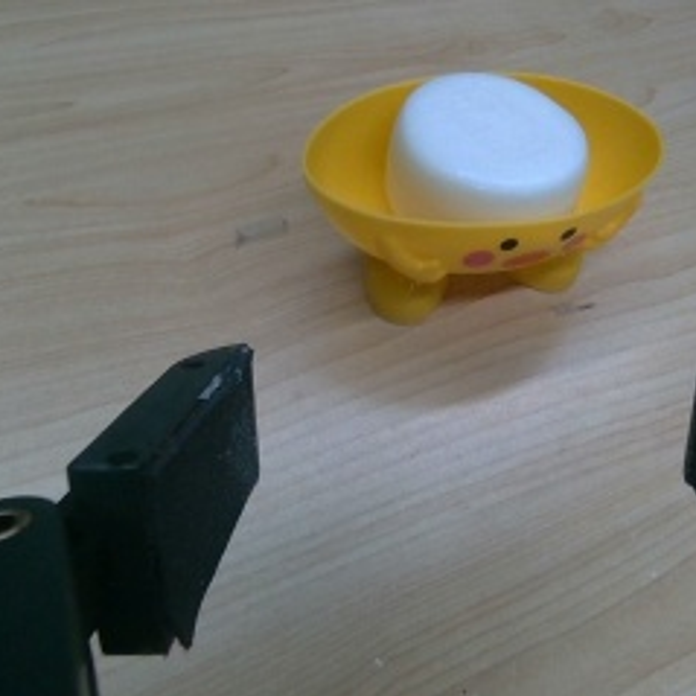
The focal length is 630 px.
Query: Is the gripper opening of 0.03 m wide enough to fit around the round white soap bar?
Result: nope
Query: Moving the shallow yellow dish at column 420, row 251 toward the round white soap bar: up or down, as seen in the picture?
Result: up
